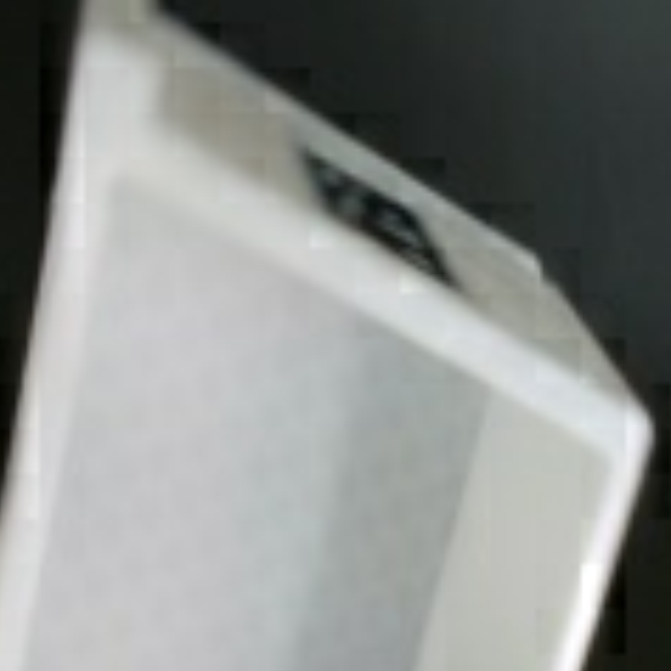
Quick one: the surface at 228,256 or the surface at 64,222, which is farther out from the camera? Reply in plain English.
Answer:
The farther one is the surface at 228,256.
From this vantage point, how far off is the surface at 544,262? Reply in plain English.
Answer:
Close to 17.0cm.
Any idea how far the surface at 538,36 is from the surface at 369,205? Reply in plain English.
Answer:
Straight line: 4.6cm.
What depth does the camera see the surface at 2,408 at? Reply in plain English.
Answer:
That's 15.4cm.
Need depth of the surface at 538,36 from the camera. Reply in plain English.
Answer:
16.1cm.
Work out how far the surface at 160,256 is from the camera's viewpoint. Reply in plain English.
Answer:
It's about 15.3cm away.
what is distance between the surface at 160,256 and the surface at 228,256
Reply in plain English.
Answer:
My estimate is 1.1cm.
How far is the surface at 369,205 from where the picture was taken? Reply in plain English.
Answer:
It's 13.3cm away.
